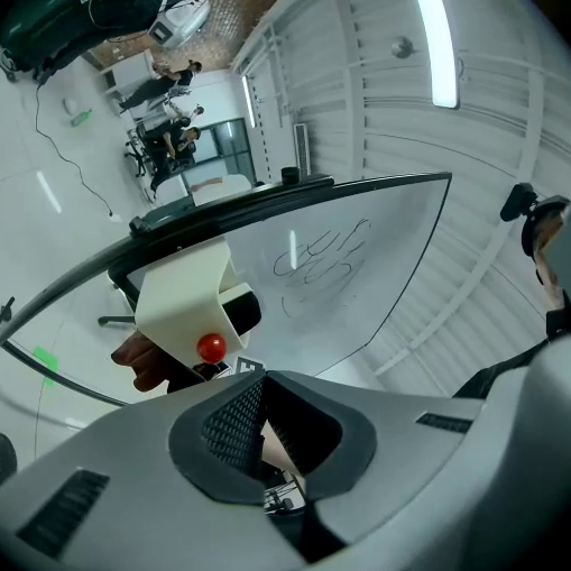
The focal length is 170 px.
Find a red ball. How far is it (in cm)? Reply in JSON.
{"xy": [209, 347], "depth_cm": 16.0}
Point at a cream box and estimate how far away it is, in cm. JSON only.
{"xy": [189, 297], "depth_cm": 14.4}
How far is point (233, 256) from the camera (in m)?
0.24
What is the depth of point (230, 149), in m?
3.79
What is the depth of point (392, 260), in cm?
46.3
